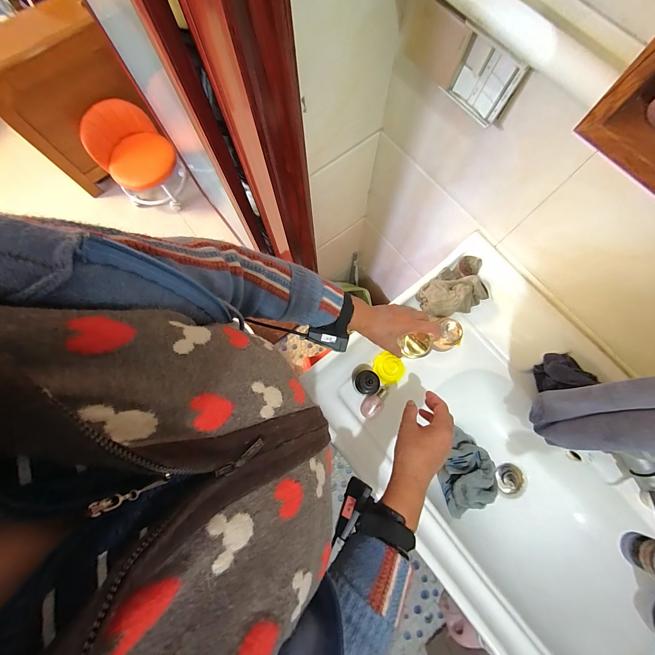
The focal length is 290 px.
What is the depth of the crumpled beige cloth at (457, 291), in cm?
59.3
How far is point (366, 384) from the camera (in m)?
0.520
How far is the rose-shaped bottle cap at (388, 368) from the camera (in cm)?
58.6
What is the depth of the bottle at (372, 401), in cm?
57.8
